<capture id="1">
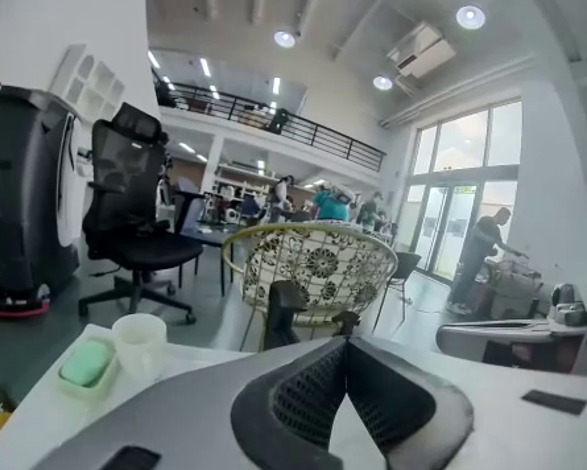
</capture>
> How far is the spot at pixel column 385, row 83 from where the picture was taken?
approximately 4.08 m
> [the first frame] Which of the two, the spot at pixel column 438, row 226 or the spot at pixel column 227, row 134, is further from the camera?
the spot at pixel column 227, row 134
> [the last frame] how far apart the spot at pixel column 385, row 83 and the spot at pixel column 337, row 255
approximately 5.86 m
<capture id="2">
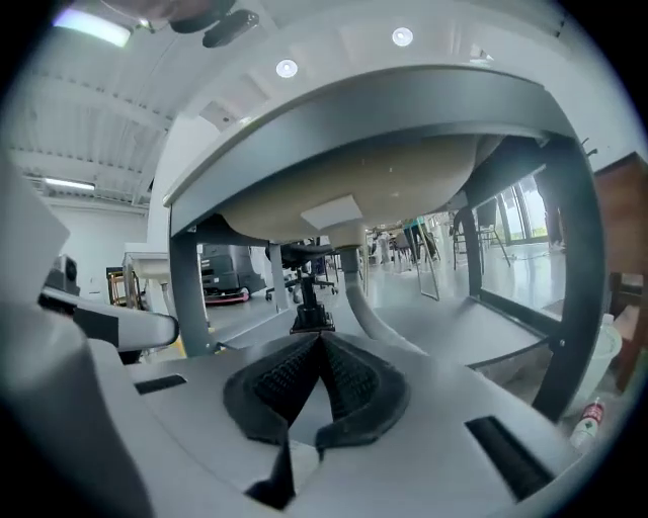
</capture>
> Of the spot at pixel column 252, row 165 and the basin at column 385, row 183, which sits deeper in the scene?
the basin at column 385, row 183
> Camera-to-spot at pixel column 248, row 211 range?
approximately 0.22 m
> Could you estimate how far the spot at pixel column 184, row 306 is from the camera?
approximately 0.24 m
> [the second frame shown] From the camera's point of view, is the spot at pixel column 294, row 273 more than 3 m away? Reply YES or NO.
NO
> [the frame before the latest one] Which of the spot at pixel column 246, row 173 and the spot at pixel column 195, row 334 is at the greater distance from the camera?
the spot at pixel column 246, row 173
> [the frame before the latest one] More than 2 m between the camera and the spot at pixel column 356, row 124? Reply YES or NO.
YES
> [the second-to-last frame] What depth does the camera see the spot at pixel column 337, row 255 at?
approximately 0.42 m
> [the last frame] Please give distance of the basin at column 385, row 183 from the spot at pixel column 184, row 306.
approximately 0.41 m
